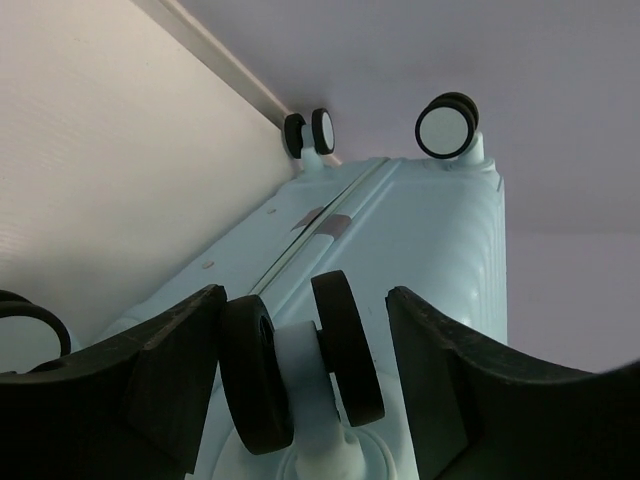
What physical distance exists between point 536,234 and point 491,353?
85.8 centimetres

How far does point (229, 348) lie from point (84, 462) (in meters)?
0.059

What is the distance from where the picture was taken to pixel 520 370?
0.215 ft

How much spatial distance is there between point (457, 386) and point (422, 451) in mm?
41

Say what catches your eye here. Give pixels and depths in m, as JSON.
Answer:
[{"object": "twin wheel", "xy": [255, 371], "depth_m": 0.123}]

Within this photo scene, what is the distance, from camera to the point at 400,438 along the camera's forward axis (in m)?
0.161

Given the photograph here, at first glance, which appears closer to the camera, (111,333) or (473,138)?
(111,333)

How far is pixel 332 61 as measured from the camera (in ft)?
1.276

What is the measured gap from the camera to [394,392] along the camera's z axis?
0.175 m

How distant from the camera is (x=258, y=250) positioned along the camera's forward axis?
31.7 centimetres

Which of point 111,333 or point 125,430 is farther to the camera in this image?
point 111,333

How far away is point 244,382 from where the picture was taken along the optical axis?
0.122 metres

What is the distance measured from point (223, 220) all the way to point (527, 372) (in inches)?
13.56

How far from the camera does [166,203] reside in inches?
12.65

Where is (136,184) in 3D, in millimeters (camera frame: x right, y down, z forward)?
(-141, -46, 295)

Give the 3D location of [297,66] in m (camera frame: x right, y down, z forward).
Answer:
(-0.026, -0.184, 0.400)

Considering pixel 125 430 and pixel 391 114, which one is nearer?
pixel 125 430

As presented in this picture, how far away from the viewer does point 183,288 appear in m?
0.299
